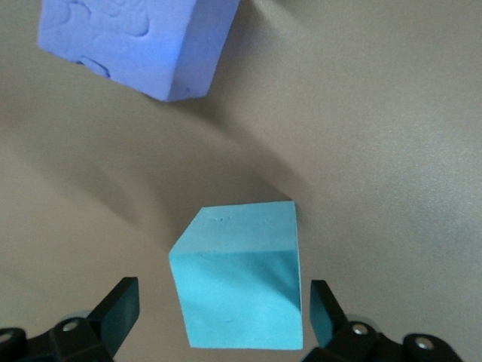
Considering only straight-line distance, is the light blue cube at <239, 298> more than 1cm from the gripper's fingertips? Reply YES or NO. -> YES
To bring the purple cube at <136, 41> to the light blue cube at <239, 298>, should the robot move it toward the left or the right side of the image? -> right
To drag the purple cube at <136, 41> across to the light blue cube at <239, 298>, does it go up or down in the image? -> down
